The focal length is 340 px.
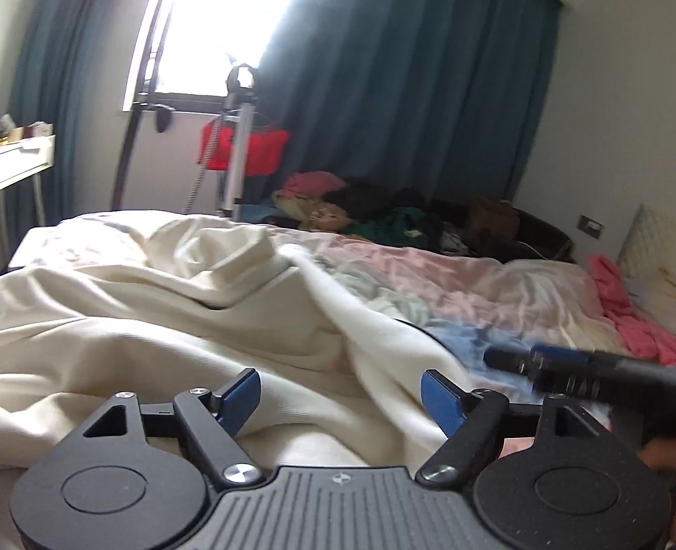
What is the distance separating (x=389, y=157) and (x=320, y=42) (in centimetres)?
76.8

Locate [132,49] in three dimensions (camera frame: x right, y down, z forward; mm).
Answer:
(-1167, -1297, 1324)

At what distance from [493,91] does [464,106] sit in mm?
252

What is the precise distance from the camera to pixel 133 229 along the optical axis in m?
0.514

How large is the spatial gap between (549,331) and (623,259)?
3.414ft

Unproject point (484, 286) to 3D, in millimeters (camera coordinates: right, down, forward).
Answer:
(359, 26, 775)

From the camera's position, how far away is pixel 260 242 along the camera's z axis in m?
0.357

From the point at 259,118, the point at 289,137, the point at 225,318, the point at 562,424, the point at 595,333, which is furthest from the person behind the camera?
the point at 289,137

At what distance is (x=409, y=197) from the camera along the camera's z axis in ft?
5.425

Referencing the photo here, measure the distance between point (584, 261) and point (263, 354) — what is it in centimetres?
182.8

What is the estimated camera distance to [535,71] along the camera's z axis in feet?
5.567

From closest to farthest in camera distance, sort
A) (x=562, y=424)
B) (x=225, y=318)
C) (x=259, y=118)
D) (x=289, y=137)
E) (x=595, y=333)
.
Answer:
(x=562, y=424)
(x=225, y=318)
(x=595, y=333)
(x=259, y=118)
(x=289, y=137)

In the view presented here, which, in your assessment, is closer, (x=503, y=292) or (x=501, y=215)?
(x=503, y=292)

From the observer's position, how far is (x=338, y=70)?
1583 mm

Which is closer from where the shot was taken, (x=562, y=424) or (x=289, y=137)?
(x=562, y=424)

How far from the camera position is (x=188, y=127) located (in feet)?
5.406

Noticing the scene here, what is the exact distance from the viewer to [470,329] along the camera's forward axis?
57.0 cm

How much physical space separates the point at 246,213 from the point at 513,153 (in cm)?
171.0

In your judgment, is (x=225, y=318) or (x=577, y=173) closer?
(x=225, y=318)

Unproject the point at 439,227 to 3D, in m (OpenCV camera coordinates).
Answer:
(0.474, -0.225, 1.526)

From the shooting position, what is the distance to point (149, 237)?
1.655ft

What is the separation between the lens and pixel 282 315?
34.7 cm

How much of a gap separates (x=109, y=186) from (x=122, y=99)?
1.682ft
